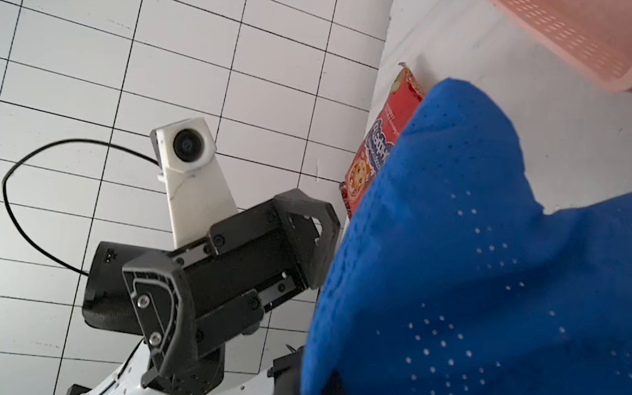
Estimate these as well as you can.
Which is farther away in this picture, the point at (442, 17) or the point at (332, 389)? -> The point at (442, 17).
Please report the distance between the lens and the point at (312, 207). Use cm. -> Around 27.2 cm.
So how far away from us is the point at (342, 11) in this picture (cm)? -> Around 77.9 cm.
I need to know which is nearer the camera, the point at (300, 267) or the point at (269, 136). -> The point at (300, 267).
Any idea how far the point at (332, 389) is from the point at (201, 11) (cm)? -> Around 72.8 cm.
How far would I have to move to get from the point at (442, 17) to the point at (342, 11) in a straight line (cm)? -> Around 24.1 cm.
